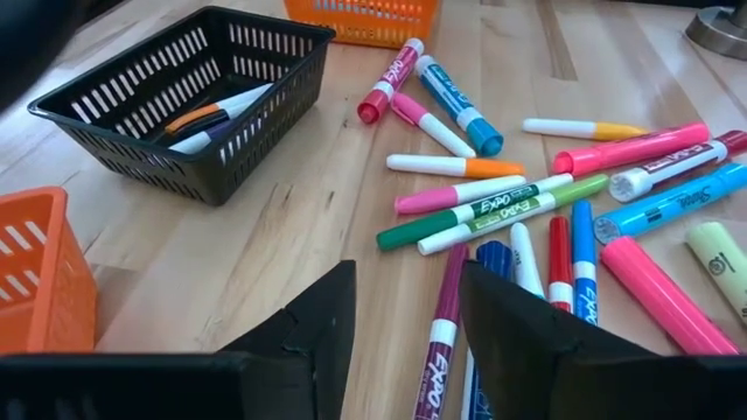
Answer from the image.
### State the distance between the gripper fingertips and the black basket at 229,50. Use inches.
10.9in

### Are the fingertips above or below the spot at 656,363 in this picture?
above

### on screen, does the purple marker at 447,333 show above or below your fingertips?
below

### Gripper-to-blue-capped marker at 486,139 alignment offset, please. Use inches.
right by 2.5in / up by 0.6in

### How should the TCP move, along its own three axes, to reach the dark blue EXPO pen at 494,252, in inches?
right by 2.0in / down by 1.1in / forward by 3.1in

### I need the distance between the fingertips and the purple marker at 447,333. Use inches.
2.8in

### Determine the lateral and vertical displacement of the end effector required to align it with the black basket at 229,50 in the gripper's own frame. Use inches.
left by 5.1in / up by 3.0in

